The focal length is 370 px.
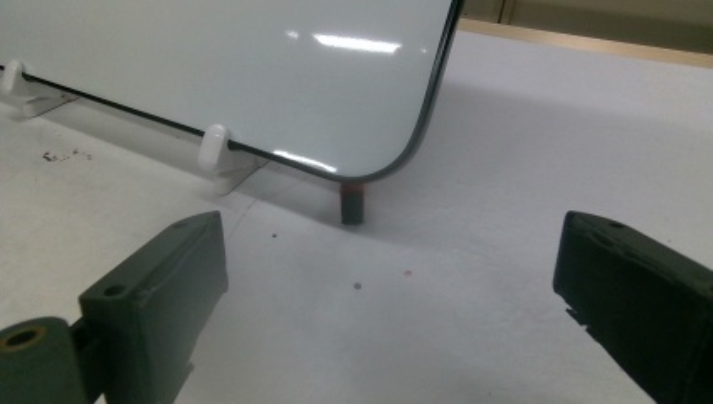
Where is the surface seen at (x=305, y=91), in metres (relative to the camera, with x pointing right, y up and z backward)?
(-0.022, 0.047, -0.156)

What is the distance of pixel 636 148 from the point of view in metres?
0.22

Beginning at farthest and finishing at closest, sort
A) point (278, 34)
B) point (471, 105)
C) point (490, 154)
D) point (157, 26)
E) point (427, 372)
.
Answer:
point (471, 105)
point (490, 154)
point (157, 26)
point (278, 34)
point (427, 372)

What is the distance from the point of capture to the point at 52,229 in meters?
0.17

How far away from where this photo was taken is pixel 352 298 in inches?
5.81

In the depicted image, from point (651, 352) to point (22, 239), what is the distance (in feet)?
0.76

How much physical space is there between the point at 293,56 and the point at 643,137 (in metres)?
0.22

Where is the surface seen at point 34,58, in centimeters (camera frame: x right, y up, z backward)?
(-19.6, 8.7, -22.1)

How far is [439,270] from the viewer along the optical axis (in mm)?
157

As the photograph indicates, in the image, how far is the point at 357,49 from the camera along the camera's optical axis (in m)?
0.15

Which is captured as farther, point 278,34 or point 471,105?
point 471,105

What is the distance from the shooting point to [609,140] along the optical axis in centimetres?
22.2

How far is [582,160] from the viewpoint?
0.21 meters

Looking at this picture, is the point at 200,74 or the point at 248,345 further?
the point at 200,74

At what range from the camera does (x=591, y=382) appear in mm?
125

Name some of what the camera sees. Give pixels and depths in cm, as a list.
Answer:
- whiteboard [253, 68]: 16.5 cm

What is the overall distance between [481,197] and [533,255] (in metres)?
0.04

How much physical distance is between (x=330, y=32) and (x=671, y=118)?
23.5 centimetres
